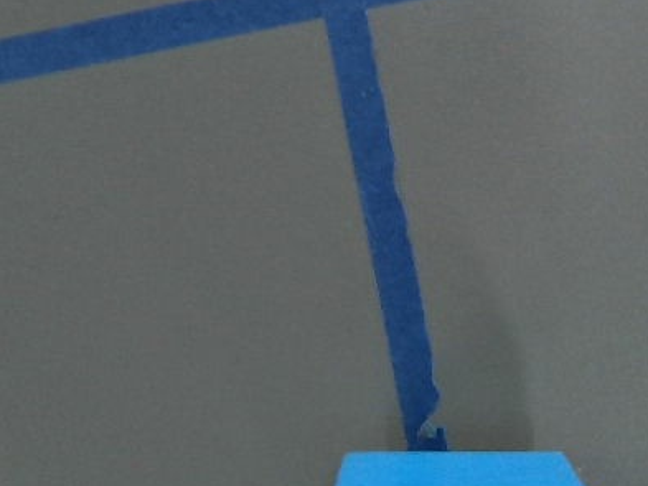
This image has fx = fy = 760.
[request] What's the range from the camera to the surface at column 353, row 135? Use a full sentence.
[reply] The distance between the lens and the surface at column 353, row 135 is 0.179m.
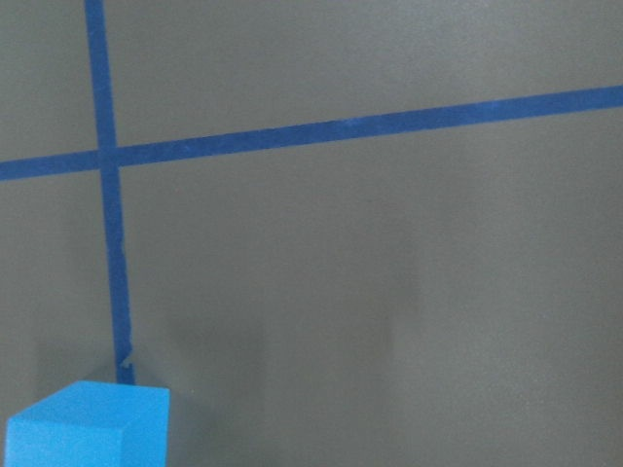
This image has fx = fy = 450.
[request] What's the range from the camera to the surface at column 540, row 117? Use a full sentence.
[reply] The distance between the lens and the surface at column 540, row 117 is 0.213m.
